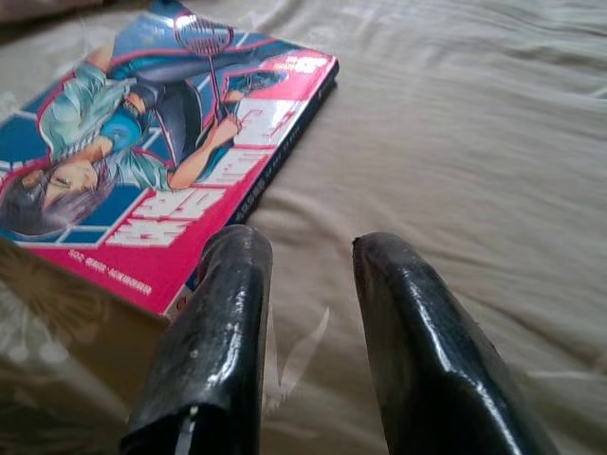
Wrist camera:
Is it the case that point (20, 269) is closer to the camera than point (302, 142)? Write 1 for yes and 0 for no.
1
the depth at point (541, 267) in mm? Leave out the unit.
205
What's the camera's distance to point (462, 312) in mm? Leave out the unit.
65
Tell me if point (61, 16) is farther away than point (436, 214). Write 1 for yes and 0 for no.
1
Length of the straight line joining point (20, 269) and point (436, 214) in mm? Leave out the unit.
228
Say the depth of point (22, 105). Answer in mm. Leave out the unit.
246
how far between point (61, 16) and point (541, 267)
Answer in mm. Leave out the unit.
381
